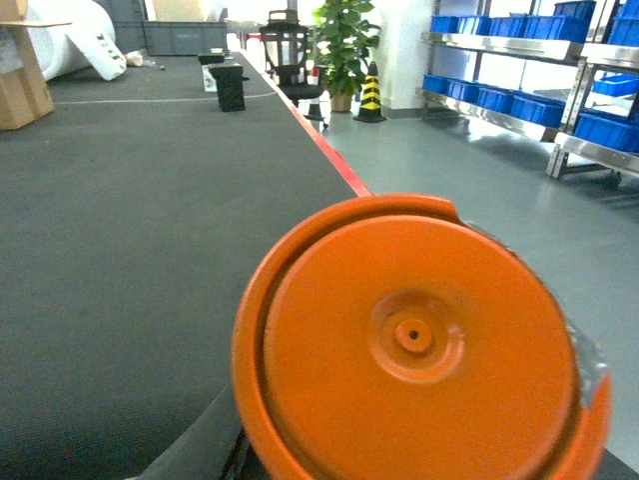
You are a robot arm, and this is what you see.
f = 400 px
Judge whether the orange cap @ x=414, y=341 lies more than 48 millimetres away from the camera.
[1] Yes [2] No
[1] Yes
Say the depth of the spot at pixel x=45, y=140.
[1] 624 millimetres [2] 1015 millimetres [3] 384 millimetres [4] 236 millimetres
[2] 1015 millimetres
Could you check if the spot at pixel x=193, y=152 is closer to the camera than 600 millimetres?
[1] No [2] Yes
[1] No
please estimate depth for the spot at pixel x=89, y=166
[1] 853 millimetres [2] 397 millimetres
[1] 853 millimetres
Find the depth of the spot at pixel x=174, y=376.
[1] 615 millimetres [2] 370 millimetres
[2] 370 millimetres
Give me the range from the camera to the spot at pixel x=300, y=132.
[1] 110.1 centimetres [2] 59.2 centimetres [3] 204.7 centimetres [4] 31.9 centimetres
[1] 110.1 centimetres
